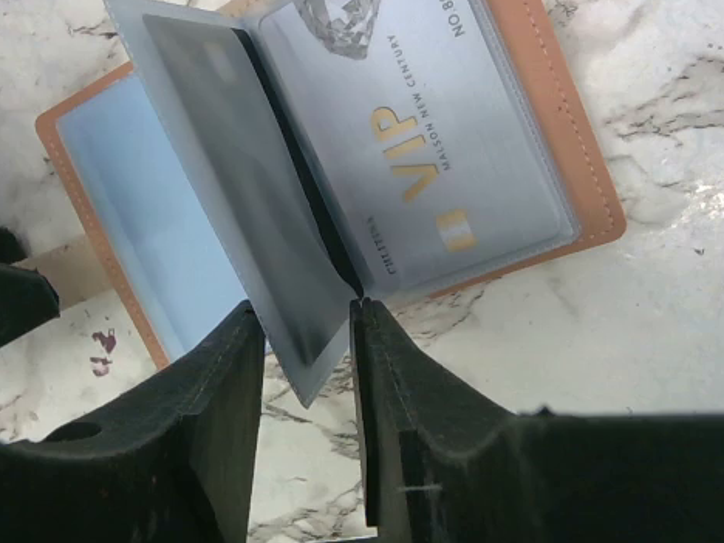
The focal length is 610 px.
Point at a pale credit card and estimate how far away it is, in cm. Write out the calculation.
Pixel: (421, 140)
Opposite edges: (316, 159), (507, 76)
Size in pixels = sqrt((507 - 316)**2 + (159 - 76)**2) = 208 px
Actual size ~ 5.8 cm
Distance = focal length * actual size / size in pixels = 610 * 5.8 / 208 = 17.0 cm
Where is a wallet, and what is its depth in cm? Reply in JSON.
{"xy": [367, 129], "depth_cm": 17.3}
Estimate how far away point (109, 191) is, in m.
0.197
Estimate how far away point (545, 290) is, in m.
0.176
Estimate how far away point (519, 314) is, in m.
0.180
